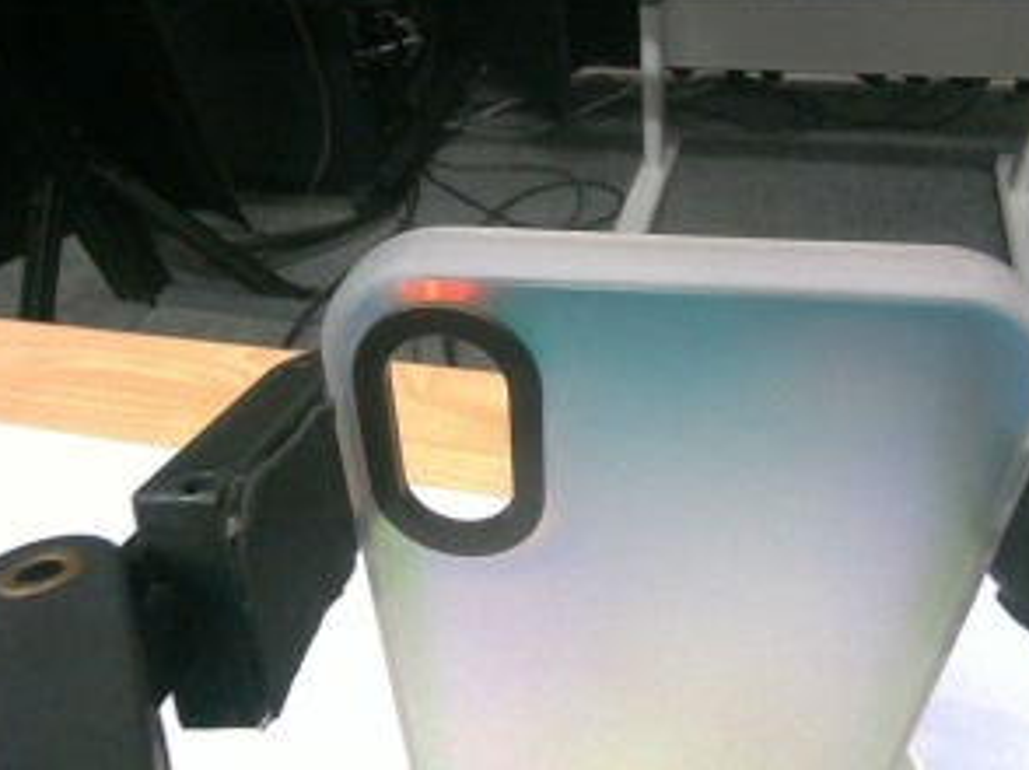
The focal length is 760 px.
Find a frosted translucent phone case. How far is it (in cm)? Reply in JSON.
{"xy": [719, 526], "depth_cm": 8.0}
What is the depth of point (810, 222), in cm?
157.5
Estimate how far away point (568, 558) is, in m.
0.083
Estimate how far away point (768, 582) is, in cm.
8.4
